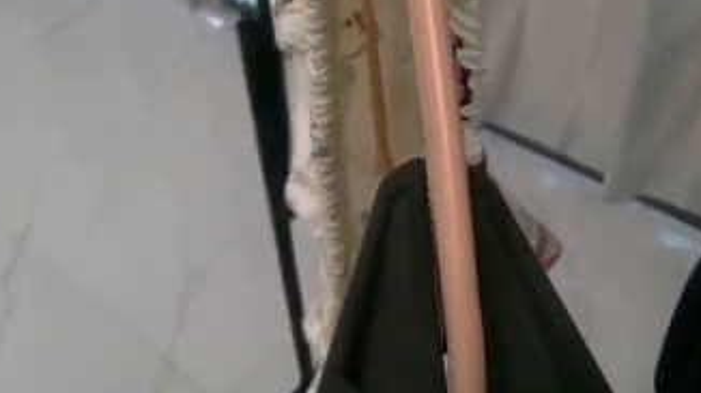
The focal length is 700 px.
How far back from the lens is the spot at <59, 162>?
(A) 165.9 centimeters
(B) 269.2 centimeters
(A)
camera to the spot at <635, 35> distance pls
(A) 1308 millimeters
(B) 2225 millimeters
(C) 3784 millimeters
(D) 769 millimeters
(A)
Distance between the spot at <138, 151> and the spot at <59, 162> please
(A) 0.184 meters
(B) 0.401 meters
(A)
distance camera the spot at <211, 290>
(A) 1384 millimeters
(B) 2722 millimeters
(A)
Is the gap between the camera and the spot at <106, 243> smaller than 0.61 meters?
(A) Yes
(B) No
(B)
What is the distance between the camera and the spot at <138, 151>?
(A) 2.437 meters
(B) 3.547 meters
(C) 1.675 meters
(C)
